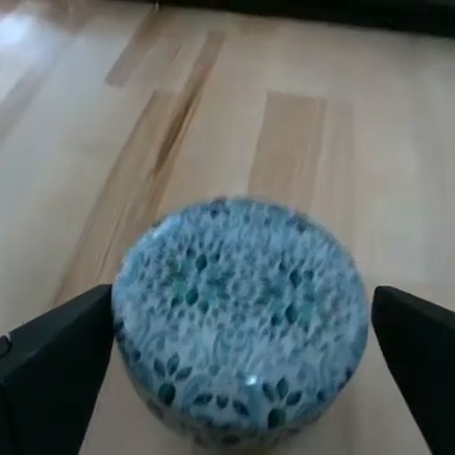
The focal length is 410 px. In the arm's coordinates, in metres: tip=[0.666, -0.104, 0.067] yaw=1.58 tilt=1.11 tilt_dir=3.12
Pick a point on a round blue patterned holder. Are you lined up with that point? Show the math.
Round blue patterned holder: at (236, 321)
Where the gripper would land if it went straight down: (247, 302)
Offset right in the picture ≈ -0.005 m
Offset up in the picture ≈ -0.014 m
Picture right, in the arm's axes = (cos(yaw), sin(yaw)) = (cos(1.58), sin(1.58)) = (-0.009, 1.000)
Picture up, in the arm's axes = (-sin(yaw), cos(yaw)) = (-1.000, -0.009)
Move = offset right × picture right + offset up × picture up = -0.005 × (-0.009, 1.000) + (-0.014) × (-1.000, -0.009) = (0.014, -0.005) m
New position = tip + move = (0.666, -0.104) + (0.014, -0.005) = (0.680, -0.109) m
Distance to move = √(0.014² + (-0.005)²) = 0.015 m
Lined up (within 0.02 m)? 0.015 < 0.02, so yes
